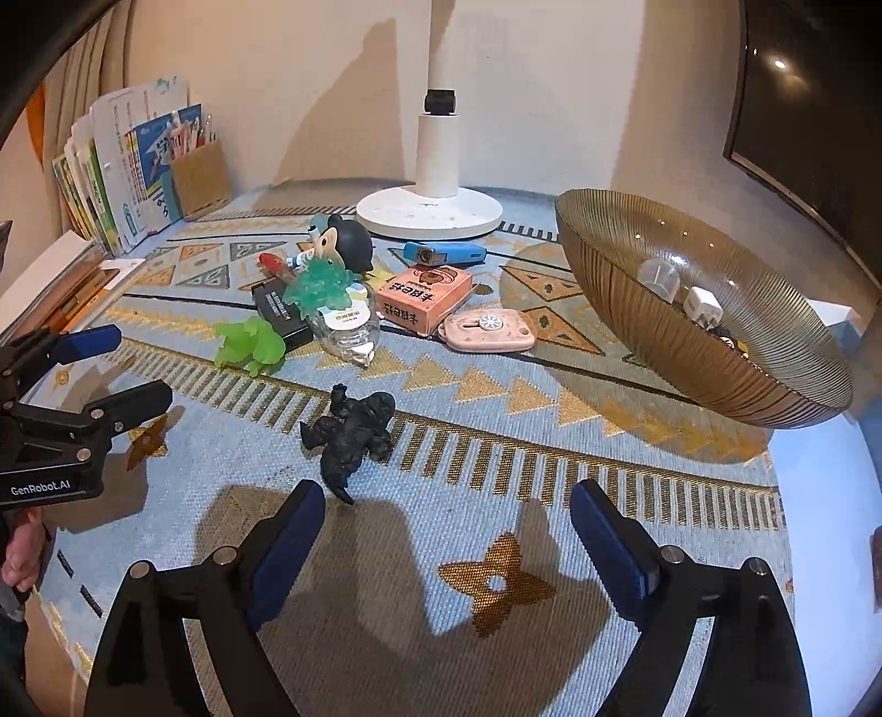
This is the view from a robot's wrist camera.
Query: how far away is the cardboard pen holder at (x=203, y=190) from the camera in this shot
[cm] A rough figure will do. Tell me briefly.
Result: The camera is separated from the cardboard pen holder at (x=203, y=190) by 37 cm.
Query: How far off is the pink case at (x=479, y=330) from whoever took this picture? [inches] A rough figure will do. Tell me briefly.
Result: The camera is separated from the pink case at (x=479, y=330) by 8 in.
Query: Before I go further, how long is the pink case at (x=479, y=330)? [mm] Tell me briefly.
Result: The physical length of the pink case at (x=479, y=330) comes to roughly 56 mm.
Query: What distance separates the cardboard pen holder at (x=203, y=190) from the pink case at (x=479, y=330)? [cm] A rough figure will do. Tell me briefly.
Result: From the cardboard pen holder at (x=203, y=190) to the pink case at (x=479, y=330) it is 52 cm.
